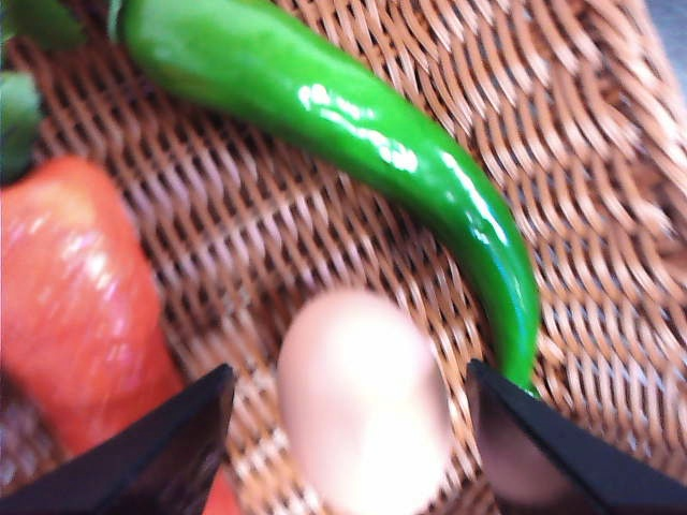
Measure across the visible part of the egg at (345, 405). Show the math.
Physical size ≈ 4.3 cm
Opposite edges: (281, 414), (446, 392)
Size in pixels = sqrt((446 - 281)^2 + (414 - 392)^2) = 166 px
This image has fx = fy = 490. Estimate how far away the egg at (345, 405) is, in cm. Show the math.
Depth = focal length * physical size / size in pixels = 490 * 4.3 / 166 = 12.7 cm
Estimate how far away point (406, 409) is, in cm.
11.8
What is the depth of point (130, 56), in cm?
11.6
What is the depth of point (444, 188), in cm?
12.9
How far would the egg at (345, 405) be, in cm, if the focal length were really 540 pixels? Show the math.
Depth = focal length * physical size / size in pixels = 540 * 4.3 / 166 = 14.0 cm
